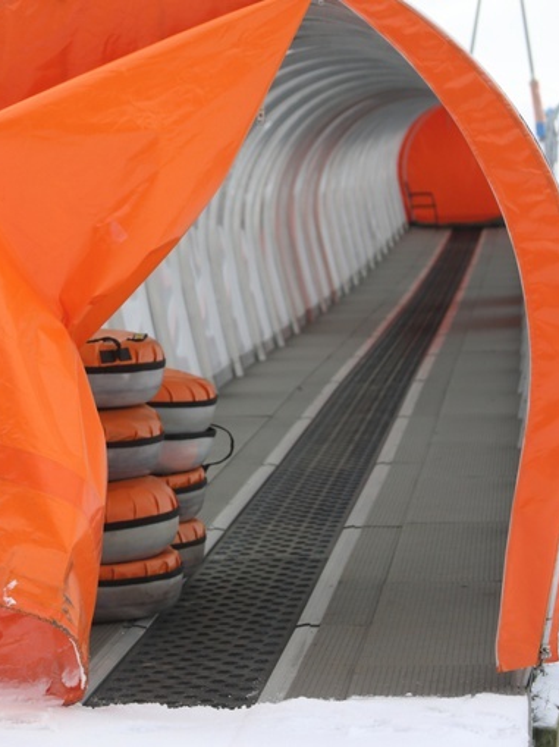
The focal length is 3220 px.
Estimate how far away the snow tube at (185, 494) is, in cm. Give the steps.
Edges: (179, 472), (192, 519)
Actual span ≈ 22.0 cm
Apparent span = √((192 - 179)² + (519 - 472)²) = 49 px
Distance from the camera = focal length × actual span / apparent span = 3220 × 22.0 / 49 = 1445.7 cm
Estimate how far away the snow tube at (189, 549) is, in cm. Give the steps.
Edges: (202, 522), (184, 576)
Actual span ≈ 25.5 cm
Apparent span = √((202 - 184)² + (576 - 522)²) = 57 px
Distance from the camera = focal length × actual span / apparent span = 3220 × 25.5 / 57 = 1440.5 cm
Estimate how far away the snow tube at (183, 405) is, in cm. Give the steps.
Edges: (148, 403), (216, 402)
Actual span ≈ 30.4 cm
Apparent span = √((216 - 148)² + (403 - 402)²) = 68 px
Distance from the camera = focal length × actual span / apparent span = 3220 × 30.4 / 68 = 1439.5 cm
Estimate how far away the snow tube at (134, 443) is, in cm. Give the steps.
Edges: (127, 407), (137, 477)
Actual span ≈ 28.8 cm
Apparent span = √((137 - 127)² + (477 - 407)²) = 71 px
Distance from the camera = focal length × actual span / apparent span = 3220 × 28.8 / 71 = 1306.1 cm
